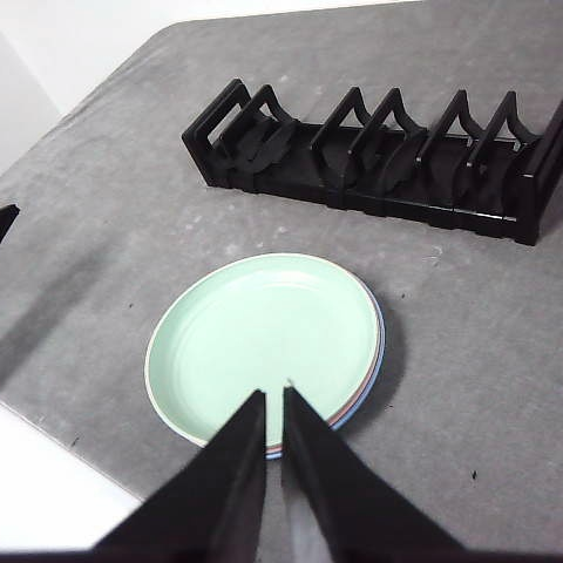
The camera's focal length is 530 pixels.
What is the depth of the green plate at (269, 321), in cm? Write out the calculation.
Real size ≈ 20.5 cm
Edge pixels: (154, 406), (371, 298)
Size in pixels = sqrt((371 - 154)^2 + (406 - 298)^2) = 242 px
Distance = focal length * real size / size in pixels = 530 * 20.5 / 242 = 44.9 cm
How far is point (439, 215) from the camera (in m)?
0.497
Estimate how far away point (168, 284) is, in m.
0.590
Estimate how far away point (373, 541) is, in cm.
6.7
